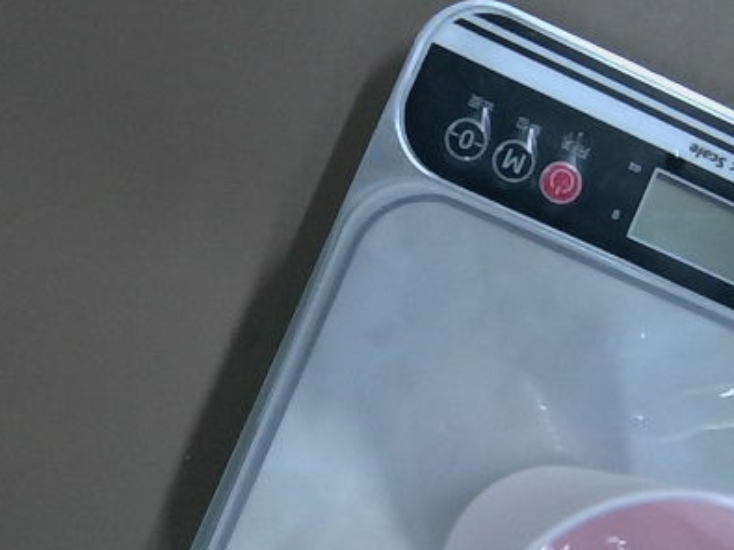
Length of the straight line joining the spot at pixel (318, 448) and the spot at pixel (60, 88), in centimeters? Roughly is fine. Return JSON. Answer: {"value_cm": 13}
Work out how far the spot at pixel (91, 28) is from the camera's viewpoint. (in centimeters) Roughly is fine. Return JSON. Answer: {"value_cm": 25}
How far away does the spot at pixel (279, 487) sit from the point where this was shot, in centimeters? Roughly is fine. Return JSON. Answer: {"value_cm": 22}
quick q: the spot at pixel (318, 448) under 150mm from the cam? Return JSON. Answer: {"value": false}
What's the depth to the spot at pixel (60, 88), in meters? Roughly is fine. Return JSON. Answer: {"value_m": 0.25}
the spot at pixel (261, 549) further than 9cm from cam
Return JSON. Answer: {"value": true}
